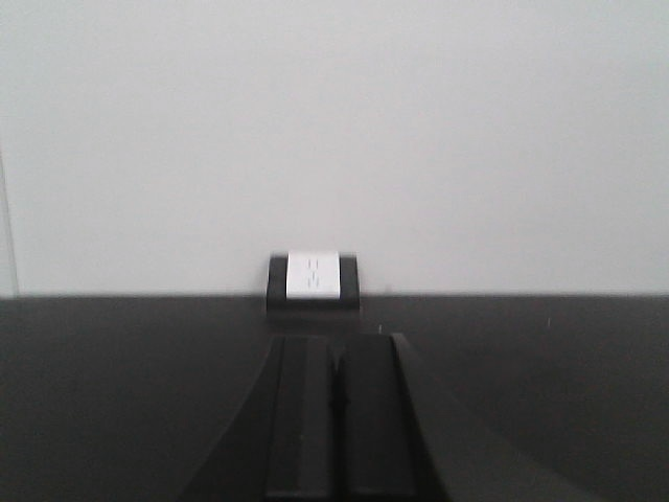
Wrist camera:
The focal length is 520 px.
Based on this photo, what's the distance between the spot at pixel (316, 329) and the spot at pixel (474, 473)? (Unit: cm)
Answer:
68.7 centimeters.
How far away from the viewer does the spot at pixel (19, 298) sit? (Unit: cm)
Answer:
85.7 centimeters.
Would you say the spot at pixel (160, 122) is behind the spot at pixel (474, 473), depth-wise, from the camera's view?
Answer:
Yes.
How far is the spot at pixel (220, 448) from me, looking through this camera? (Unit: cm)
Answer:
8.1 centimeters.
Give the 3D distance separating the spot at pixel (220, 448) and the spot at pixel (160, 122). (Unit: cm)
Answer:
80.5 centimeters.
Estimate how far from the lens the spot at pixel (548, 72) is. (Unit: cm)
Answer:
82.2 centimeters.
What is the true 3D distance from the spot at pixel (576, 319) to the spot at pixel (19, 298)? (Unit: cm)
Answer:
88.8 centimeters.
